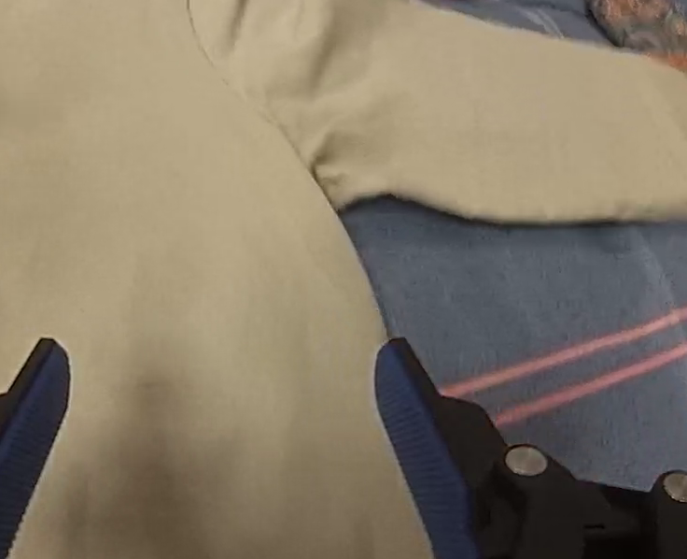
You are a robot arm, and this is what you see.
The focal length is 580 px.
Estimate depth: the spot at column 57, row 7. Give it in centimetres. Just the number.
22.0
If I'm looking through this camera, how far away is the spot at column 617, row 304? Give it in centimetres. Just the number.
21.1
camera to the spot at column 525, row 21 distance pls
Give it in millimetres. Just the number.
332
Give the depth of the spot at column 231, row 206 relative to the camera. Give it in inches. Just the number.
7.1
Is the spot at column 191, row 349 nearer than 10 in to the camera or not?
yes
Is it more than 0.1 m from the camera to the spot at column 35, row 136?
yes
